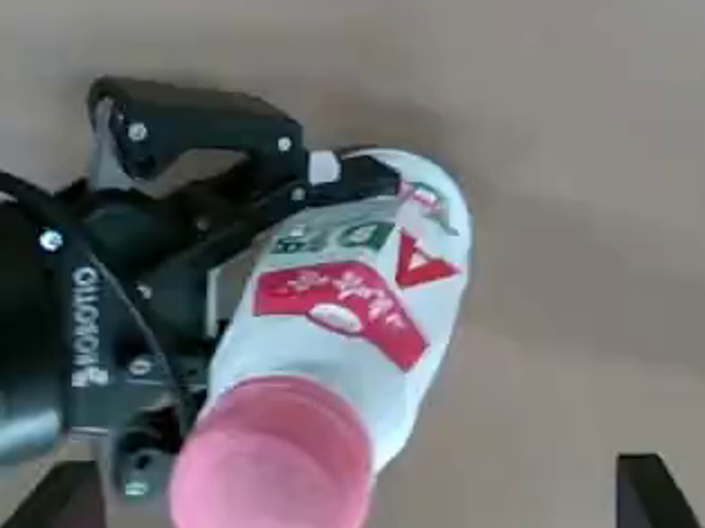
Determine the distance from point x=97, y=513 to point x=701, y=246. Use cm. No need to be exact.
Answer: 27
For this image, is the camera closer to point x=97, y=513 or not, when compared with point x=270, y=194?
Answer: yes
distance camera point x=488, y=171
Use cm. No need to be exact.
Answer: 35
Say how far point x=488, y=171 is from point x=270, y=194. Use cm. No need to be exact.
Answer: 11
